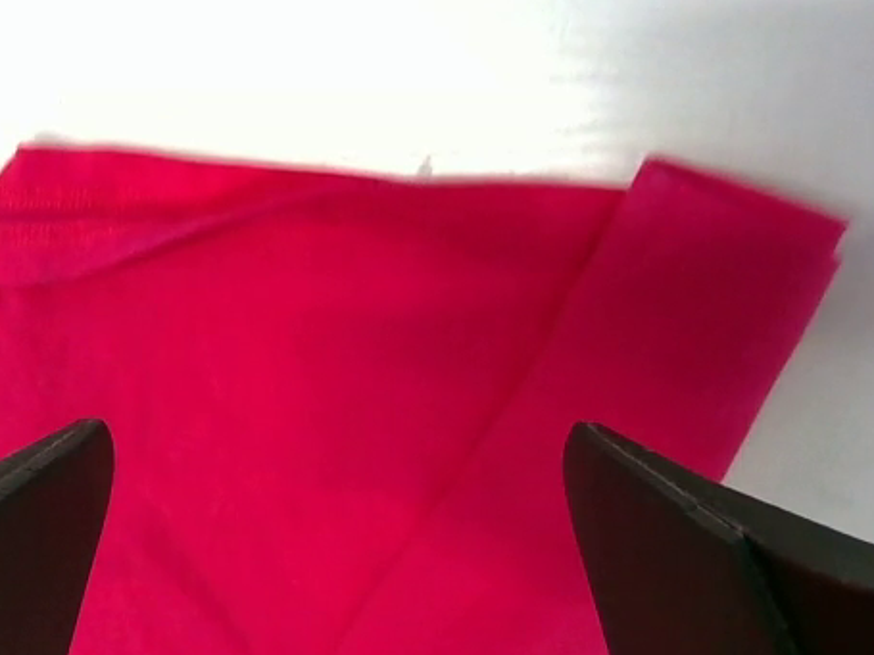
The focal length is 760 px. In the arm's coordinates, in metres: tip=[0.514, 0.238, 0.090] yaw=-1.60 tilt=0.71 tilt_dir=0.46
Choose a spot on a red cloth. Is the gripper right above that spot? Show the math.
Red cloth: pixel (339, 371)
Spot straight below the gripper: (422, 339)
Gap right in the picture: about -0.026 m
Gap up in the picture: about -0.012 m
Picture right, in the arm's axes = (cos(yaw), sin(yaw)) = (cos(-1.60), sin(-1.60)) = (-0.029, -1.000)
Picture up, in the arm's axes = (-sin(yaw), cos(yaw)) = (1.000, -0.029)
Move = gap right * picture right + gap up * picture up = -0.026 * (-0.029, -1.000) + (-0.012) * (1.000, -0.029) = (-0.011, 0.026) m
Target = tip + move = (0.514, 0.238) + (-0.011, 0.026) = (0.503, 0.264) m
Length of the move = sqrt((-0.011)^2 + 0.026^2) = 0.028 m
Lined up (within 0.02 m)? 0.028 >= 0.02, so no
